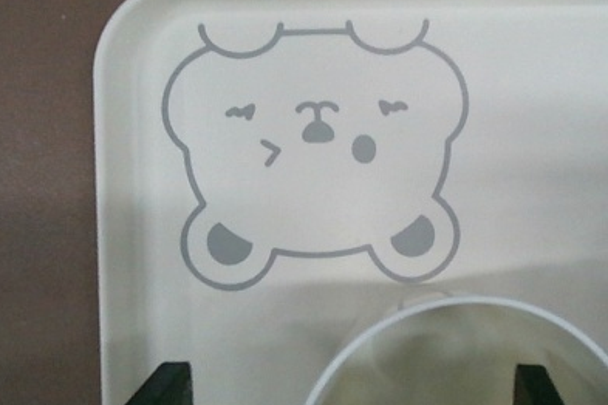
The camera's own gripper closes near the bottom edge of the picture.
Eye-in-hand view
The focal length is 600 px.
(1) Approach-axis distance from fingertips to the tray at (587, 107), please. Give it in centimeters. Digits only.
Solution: 5.3
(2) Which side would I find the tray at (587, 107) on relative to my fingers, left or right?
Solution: right
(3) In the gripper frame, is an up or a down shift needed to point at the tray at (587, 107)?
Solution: up
